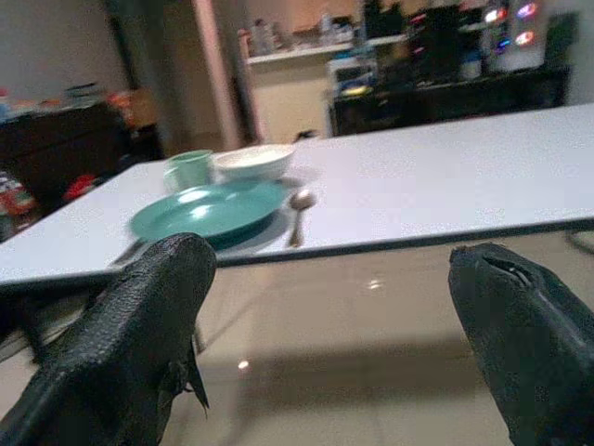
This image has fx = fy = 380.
Give the depth of the spoon near (299, 208) relative to the camera.
=> 0.597 m
Which one is closer up, the spot at pixel (574, 327) or the spot at pixel (199, 194)?
=> the spot at pixel (574, 327)
I'm trying to figure out how much farther back the spot at pixel (382, 421) is than the spot at pixel (522, 376). Any idea?
=> 0.884 m
the camera and the spot at pixel (518, 279) less than 0.05 m apart? Return a boolean.
=> false
